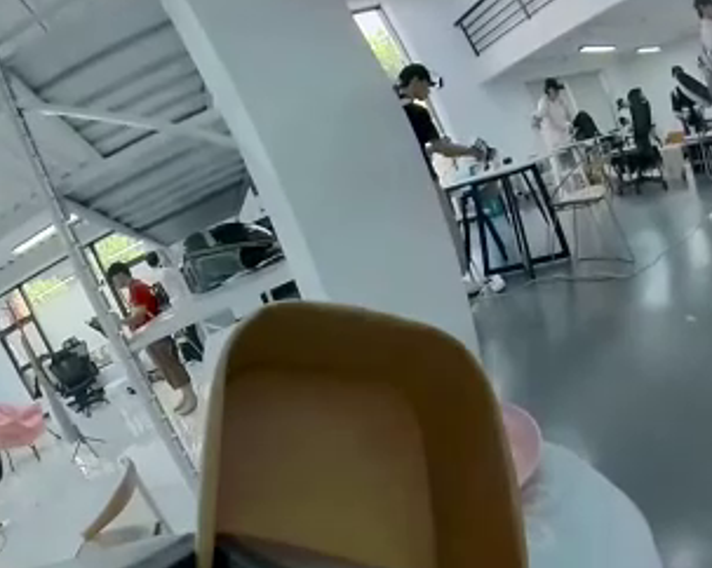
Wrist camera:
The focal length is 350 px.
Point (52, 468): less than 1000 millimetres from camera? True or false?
False
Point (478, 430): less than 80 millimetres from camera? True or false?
False
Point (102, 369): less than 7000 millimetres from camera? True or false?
True
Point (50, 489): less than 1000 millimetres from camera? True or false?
False
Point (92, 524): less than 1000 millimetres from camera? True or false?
True
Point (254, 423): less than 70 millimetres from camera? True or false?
False
